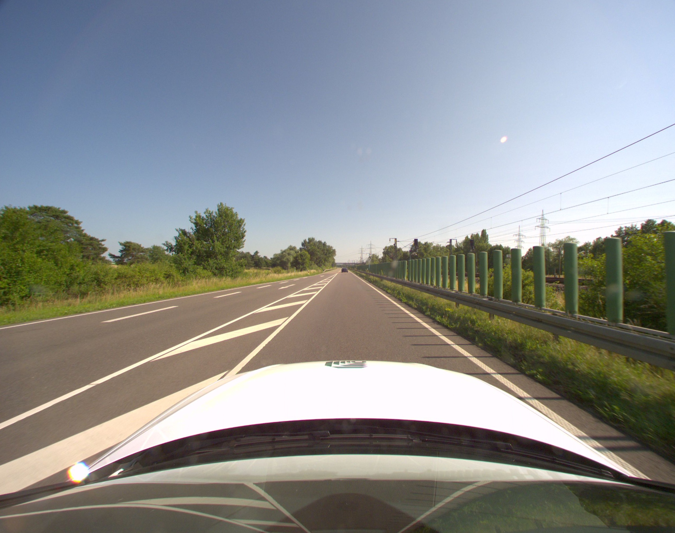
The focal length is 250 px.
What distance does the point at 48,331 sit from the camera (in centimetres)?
634

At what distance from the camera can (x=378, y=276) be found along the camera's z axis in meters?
26.1

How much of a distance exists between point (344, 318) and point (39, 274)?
12.9m

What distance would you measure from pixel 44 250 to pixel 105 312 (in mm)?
5380

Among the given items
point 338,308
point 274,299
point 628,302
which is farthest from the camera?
point 274,299

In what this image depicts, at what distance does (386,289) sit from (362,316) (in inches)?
330

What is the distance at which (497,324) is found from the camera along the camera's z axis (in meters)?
5.63

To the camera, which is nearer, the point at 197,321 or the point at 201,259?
the point at 197,321

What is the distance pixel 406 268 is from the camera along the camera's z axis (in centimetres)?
1626

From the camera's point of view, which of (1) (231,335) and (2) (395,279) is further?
(2) (395,279)

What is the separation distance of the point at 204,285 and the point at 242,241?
1033 cm

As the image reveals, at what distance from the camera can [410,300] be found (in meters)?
10.3

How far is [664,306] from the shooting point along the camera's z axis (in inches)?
117

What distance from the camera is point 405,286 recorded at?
1508 centimetres

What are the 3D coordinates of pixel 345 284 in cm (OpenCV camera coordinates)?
(25, 166, 2170)

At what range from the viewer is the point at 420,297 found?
36.0ft

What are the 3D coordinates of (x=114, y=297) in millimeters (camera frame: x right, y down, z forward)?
(-11567, 1645, 12822)

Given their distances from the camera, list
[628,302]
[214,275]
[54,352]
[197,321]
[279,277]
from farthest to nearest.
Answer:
[279,277]
[214,275]
[197,321]
[628,302]
[54,352]

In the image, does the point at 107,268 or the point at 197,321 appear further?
the point at 107,268

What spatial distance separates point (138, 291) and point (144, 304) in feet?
16.5

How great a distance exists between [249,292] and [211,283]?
7192mm

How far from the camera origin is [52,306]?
33.6 ft

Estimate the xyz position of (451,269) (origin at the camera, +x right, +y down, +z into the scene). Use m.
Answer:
(3.90, 0.15, 8.98)
